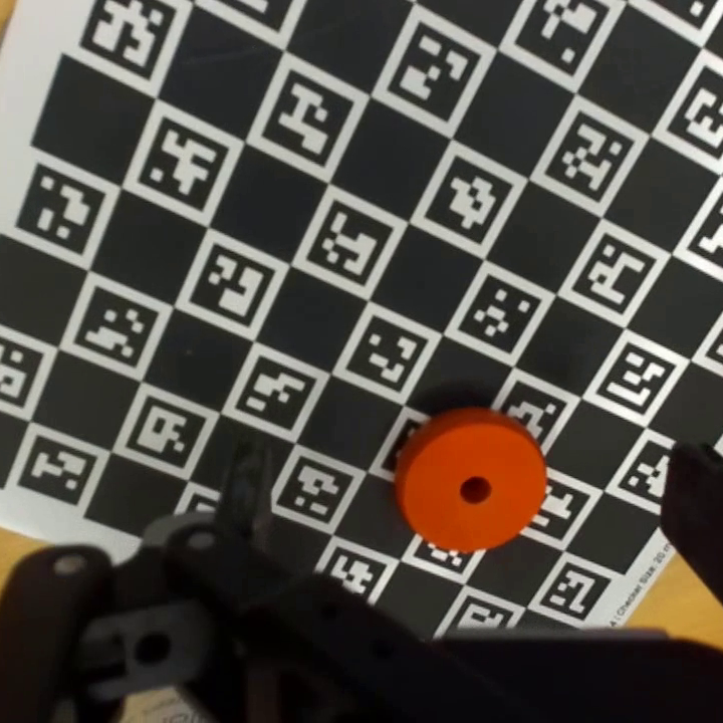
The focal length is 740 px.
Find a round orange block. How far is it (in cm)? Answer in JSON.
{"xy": [473, 468], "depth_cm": 17.6}
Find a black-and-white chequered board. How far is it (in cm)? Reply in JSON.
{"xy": [339, 217], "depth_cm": 16.4}
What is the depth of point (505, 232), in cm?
16.8
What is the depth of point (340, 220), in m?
0.16
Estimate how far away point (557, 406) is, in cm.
18.4
